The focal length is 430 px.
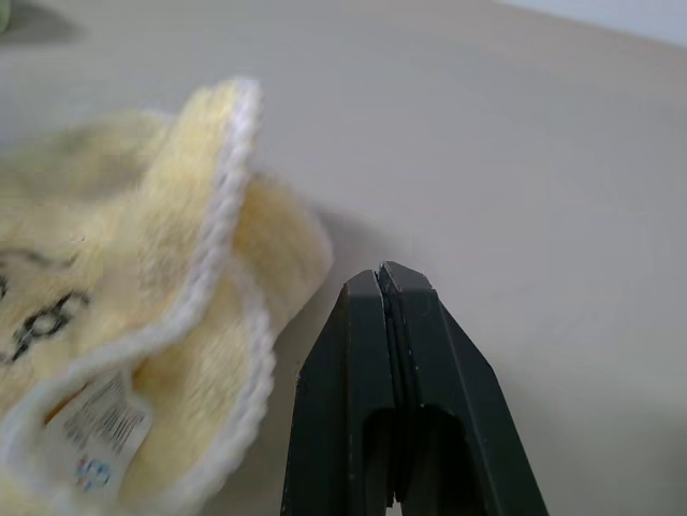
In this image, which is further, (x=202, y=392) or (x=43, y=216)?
(x=43, y=216)

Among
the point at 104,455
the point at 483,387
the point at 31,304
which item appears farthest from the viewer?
the point at 31,304

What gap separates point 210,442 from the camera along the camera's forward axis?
104mm

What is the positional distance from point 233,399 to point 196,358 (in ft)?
0.045

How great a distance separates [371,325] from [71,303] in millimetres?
104

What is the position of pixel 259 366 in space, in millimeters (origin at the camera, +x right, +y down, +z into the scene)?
(-19, 27, 104)

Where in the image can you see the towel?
[140,321]

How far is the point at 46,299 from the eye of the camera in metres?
0.131

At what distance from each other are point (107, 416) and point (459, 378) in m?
0.084

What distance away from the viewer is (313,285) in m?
0.140

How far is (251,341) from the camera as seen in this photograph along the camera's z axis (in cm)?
10.6

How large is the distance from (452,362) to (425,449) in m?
0.013

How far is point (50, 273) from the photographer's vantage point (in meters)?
0.136

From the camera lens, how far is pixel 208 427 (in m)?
0.104

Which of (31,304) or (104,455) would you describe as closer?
(104,455)

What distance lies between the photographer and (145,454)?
0.099 m

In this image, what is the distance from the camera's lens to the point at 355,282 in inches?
3.34

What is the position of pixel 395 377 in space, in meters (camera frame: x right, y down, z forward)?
(0.009, 0.018, 0.065)
